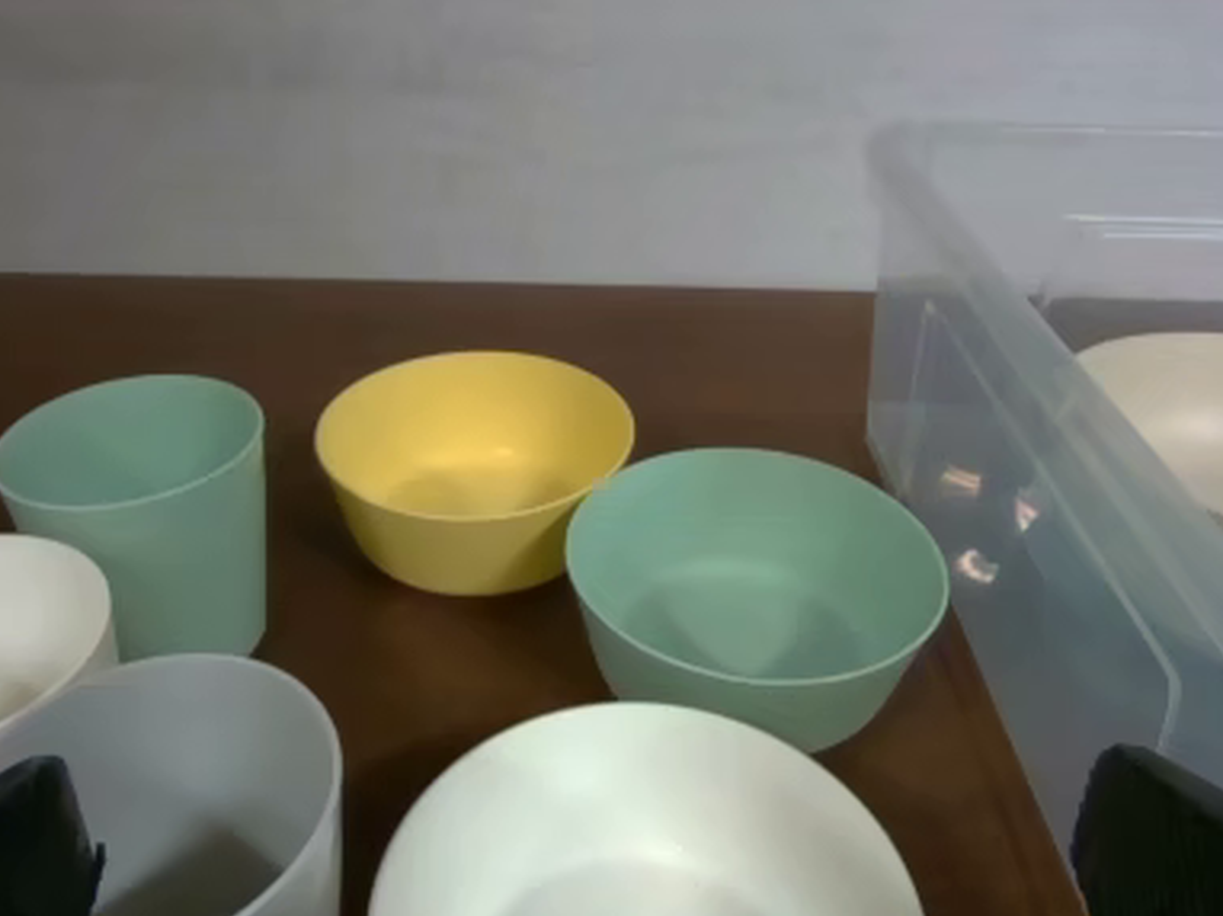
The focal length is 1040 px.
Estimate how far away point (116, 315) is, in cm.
58.4
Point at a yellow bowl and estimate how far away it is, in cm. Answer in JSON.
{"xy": [475, 437], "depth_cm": 44.7}
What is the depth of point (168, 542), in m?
0.306
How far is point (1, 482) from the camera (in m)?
0.299
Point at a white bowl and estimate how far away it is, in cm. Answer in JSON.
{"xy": [638, 866], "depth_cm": 27.5}
